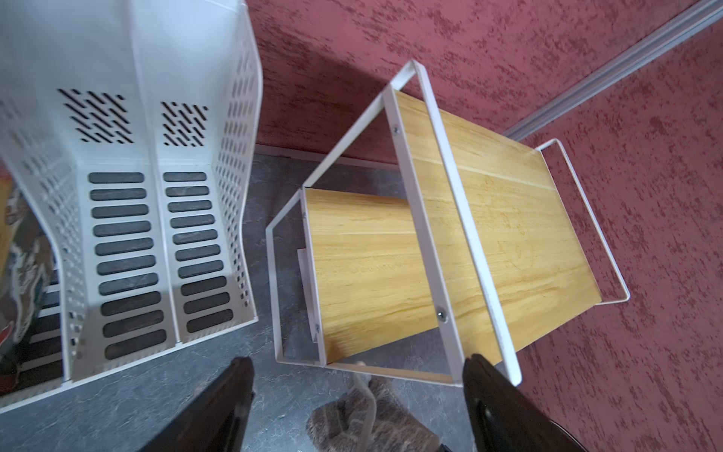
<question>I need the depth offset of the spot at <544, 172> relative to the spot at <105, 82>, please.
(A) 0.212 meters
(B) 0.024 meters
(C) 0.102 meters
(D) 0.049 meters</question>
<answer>C</answer>
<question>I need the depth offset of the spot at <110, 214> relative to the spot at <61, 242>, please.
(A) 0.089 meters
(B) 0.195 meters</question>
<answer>A</answer>
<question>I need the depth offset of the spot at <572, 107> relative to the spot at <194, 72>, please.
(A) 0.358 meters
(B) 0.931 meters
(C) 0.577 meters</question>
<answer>A</answer>
